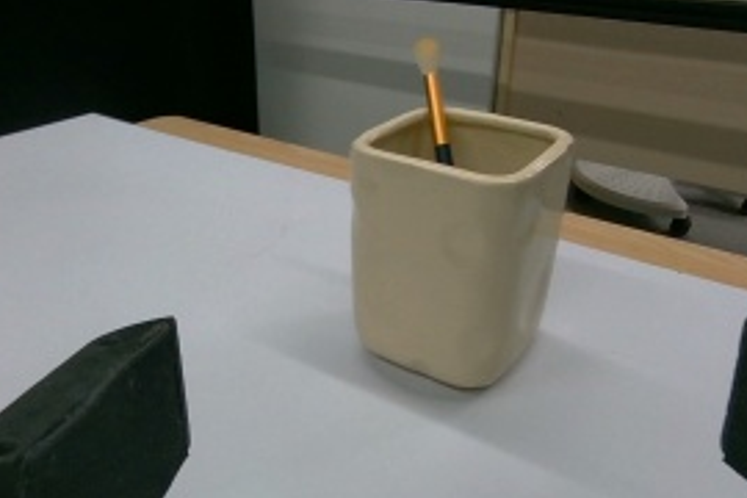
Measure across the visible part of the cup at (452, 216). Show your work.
Actual size: about 12.9 cm
Endpoints: (430, 377), (468, 111)
Apparent size = sqrt((468 - 430)^2 + (377 - 111)^2) = 269 px
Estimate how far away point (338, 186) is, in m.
0.49
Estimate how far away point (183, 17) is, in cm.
143.8
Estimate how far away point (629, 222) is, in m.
1.93
